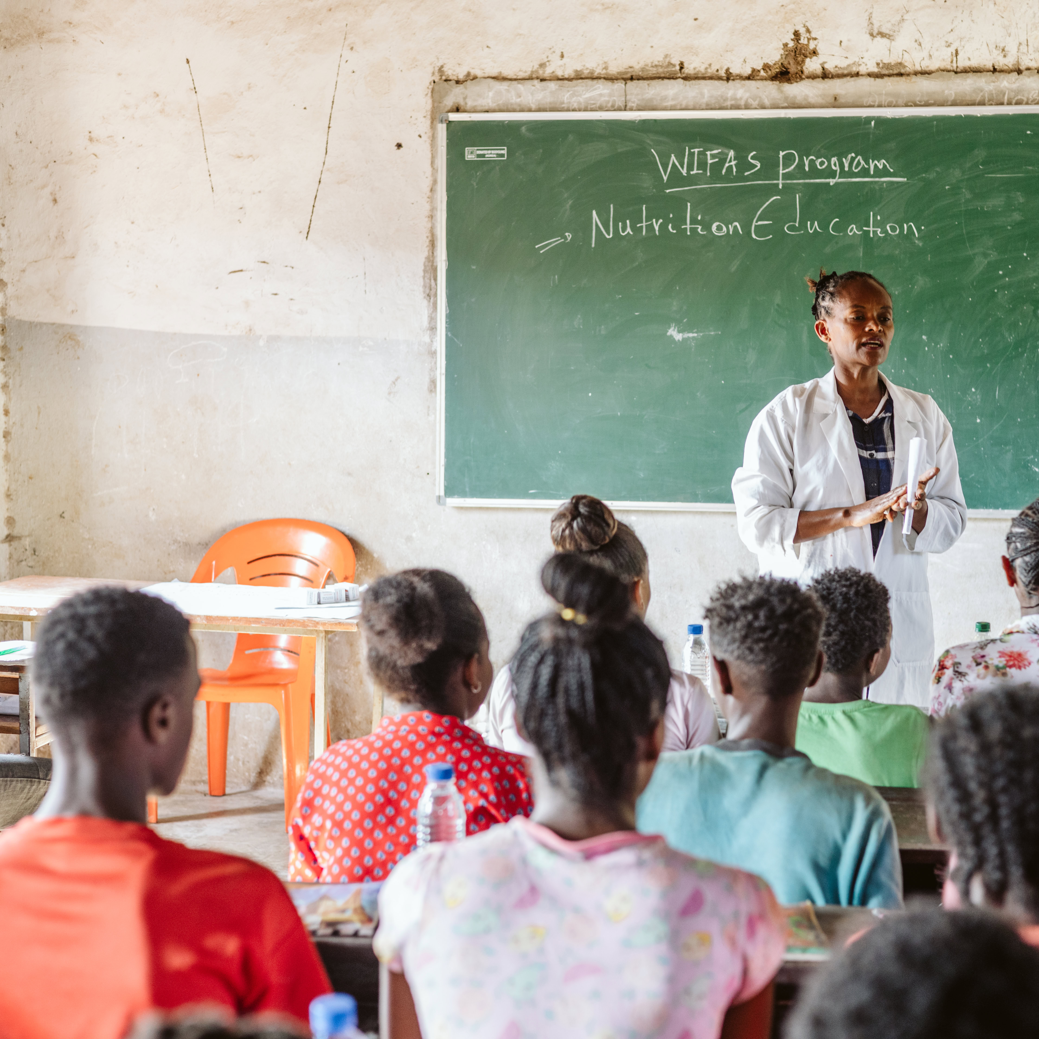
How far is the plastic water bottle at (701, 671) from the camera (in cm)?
318.2
